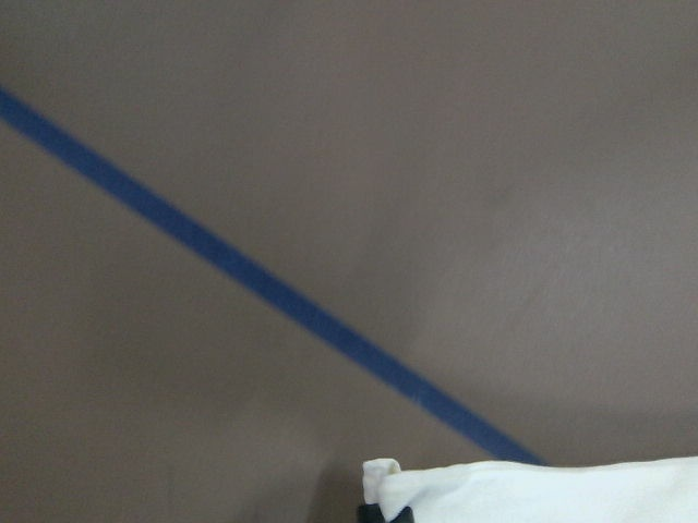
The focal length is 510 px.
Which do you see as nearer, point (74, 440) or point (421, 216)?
point (74, 440)

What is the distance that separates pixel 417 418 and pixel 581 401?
7.3 cm

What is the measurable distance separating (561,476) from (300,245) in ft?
0.44

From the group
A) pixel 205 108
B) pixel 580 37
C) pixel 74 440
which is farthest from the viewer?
pixel 580 37

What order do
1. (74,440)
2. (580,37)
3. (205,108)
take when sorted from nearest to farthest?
1. (74,440)
2. (205,108)
3. (580,37)

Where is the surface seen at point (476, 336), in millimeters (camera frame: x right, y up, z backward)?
(53, -30, -212)

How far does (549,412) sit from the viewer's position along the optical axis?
0.21m

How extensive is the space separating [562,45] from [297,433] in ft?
0.71

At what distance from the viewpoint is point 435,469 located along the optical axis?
182mm

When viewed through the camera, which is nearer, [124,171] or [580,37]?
[124,171]

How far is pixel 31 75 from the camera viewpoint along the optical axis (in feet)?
0.65

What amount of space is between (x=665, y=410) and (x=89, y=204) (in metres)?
0.26

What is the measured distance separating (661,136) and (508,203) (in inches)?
3.67

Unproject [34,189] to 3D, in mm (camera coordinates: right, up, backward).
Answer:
(-119, 28, -190)

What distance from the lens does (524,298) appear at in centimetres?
21.9

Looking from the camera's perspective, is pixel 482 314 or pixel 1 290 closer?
pixel 1 290

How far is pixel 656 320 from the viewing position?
231mm

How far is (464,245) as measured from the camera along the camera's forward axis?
0.716 ft

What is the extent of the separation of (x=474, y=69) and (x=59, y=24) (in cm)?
17.8

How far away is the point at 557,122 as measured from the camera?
239 mm

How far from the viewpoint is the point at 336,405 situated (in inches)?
7.74

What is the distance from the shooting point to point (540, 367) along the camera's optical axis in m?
0.21

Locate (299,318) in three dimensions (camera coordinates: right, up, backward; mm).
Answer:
(-20, -21, -200)
